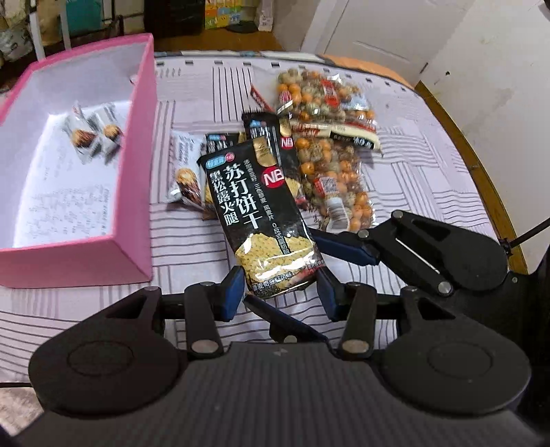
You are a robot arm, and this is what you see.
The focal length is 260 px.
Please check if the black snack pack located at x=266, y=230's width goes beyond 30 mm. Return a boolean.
True

